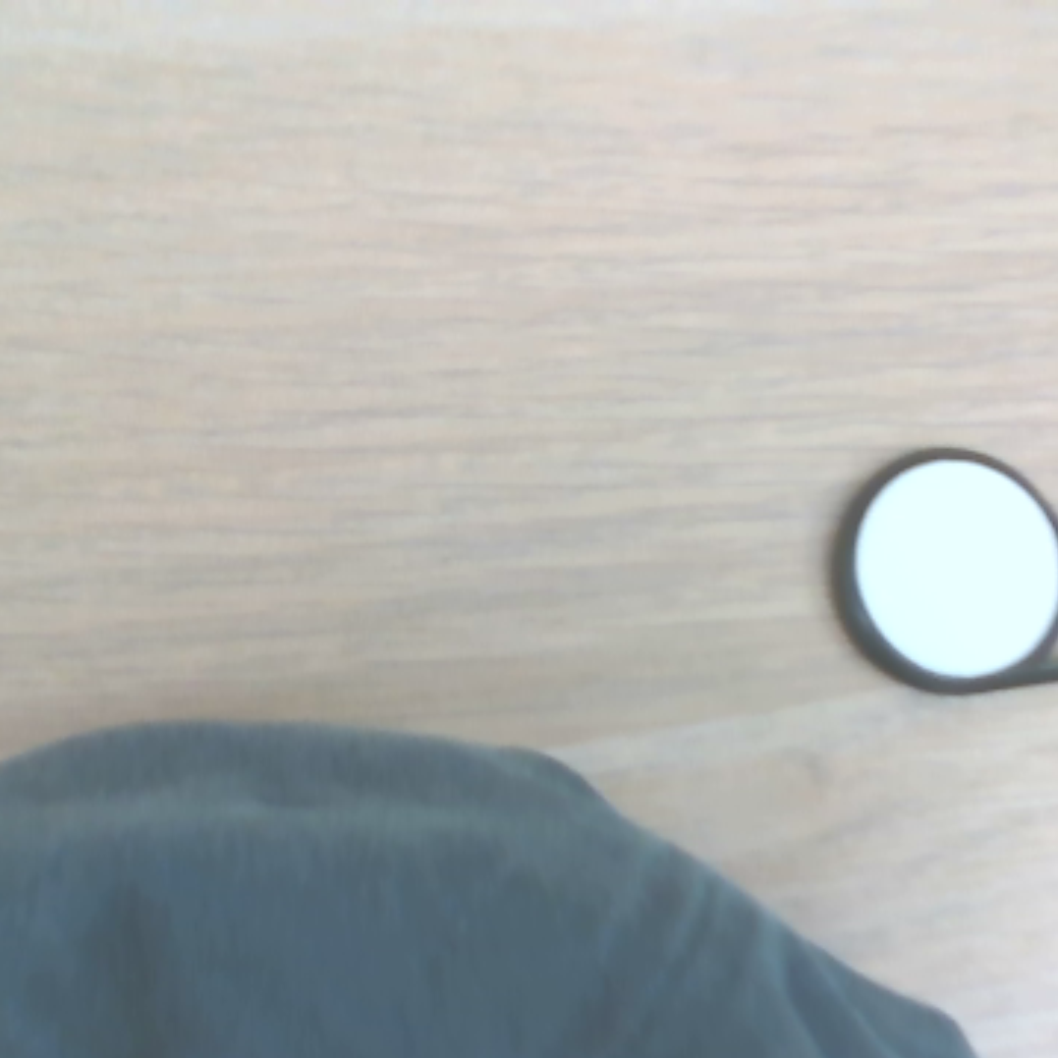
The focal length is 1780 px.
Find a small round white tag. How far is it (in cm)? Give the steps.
Position in the image: (953, 564)
Edge pixels: (873, 473), (1032, 681)
Size in the image = √((1032 − 873)² + (681 − 473)²) = 262 px
Physical size ≈ 3.6 cm
Distance = focal length × physical size / size in the image = 1780 × 3.6 / 262 = 24.5 cm
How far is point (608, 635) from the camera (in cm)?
23.9
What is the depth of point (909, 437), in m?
0.25
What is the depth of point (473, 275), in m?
0.24
